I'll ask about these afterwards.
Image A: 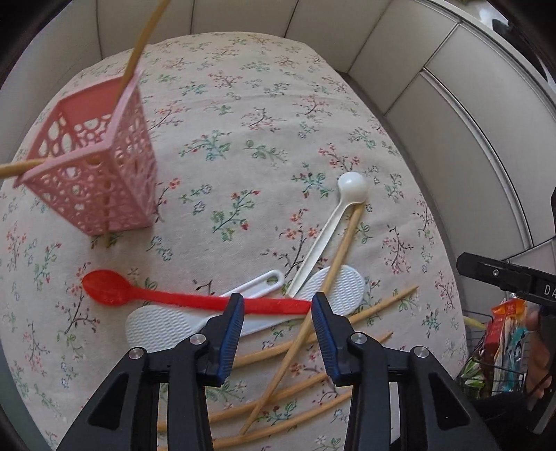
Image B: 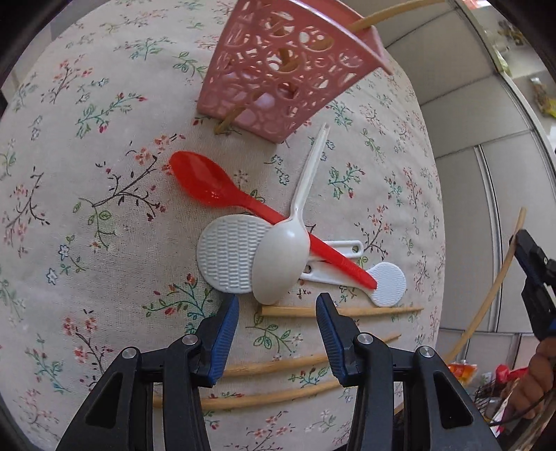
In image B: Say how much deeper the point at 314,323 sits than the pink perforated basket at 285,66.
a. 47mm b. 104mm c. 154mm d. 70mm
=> d. 70mm
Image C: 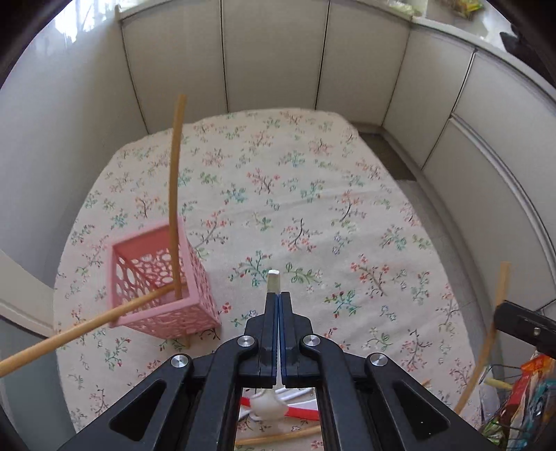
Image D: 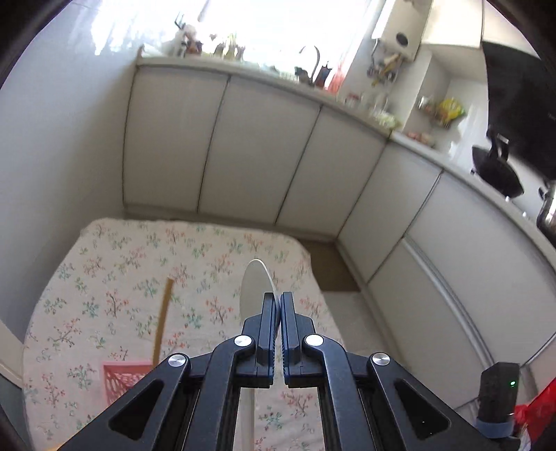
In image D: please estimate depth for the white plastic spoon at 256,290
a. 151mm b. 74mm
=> a. 151mm
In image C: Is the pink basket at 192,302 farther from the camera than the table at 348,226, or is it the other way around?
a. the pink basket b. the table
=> b. the table
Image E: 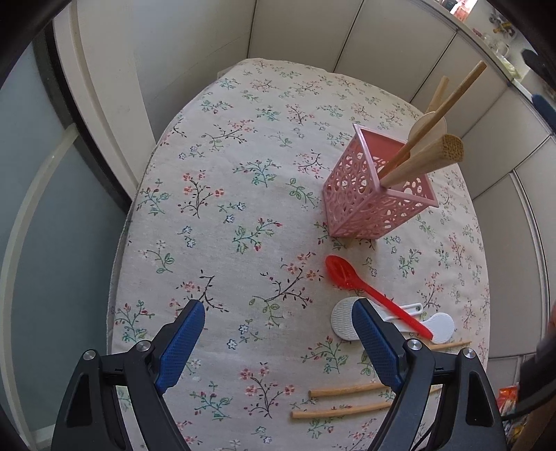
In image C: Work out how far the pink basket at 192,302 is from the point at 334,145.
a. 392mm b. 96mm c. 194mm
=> a. 392mm
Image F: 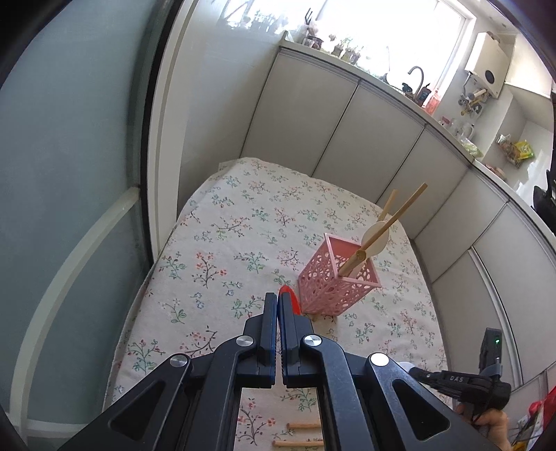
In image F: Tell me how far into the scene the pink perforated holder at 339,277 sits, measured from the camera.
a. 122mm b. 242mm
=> b. 242mm
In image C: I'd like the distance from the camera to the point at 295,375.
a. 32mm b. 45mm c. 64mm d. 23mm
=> c. 64mm
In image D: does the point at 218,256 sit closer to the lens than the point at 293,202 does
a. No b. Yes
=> b. Yes
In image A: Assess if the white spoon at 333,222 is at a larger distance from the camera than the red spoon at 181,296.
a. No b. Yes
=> b. Yes
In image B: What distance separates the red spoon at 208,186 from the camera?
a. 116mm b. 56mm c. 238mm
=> a. 116mm
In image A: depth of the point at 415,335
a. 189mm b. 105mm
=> a. 189mm
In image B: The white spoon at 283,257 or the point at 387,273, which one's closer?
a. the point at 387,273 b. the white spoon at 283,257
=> b. the white spoon at 283,257
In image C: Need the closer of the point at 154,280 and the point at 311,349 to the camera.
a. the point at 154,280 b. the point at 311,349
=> b. the point at 311,349
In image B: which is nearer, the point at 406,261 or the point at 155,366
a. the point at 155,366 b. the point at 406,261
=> a. the point at 155,366
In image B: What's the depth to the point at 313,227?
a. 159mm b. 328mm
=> a. 159mm
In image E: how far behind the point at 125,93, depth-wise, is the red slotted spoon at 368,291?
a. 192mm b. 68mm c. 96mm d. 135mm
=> c. 96mm
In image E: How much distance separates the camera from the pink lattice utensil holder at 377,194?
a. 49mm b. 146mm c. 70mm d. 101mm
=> b. 146mm
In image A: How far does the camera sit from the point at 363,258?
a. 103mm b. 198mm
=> b. 198mm
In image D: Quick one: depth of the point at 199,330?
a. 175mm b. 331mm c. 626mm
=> b. 331mm
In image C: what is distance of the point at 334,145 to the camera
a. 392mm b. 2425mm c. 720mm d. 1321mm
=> a. 392mm
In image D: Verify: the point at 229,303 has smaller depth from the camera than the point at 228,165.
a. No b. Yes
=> b. Yes
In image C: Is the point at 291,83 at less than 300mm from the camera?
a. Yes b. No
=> b. No
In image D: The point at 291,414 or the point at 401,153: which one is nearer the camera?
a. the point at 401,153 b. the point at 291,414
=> b. the point at 291,414
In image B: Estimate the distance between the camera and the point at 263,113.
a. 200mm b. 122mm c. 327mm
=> b. 122mm
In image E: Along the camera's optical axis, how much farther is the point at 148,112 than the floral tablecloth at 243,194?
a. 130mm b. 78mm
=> b. 78mm
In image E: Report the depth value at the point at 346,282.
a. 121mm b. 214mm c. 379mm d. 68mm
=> b. 214mm
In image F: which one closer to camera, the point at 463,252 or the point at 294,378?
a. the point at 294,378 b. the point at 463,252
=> a. the point at 294,378
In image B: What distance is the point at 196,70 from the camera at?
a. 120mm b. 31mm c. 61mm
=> a. 120mm
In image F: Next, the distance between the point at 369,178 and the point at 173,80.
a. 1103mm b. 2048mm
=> a. 1103mm
